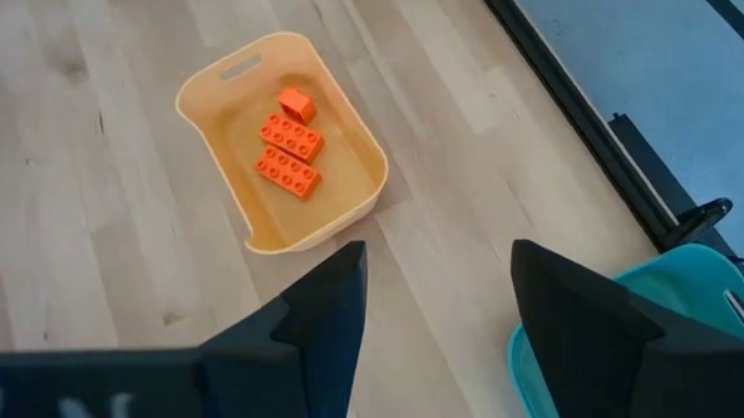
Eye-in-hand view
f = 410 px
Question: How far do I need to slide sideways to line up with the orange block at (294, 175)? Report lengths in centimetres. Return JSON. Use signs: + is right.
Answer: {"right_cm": -12.3}

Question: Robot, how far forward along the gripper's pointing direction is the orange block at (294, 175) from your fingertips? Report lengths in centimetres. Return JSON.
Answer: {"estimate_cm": 31.2}

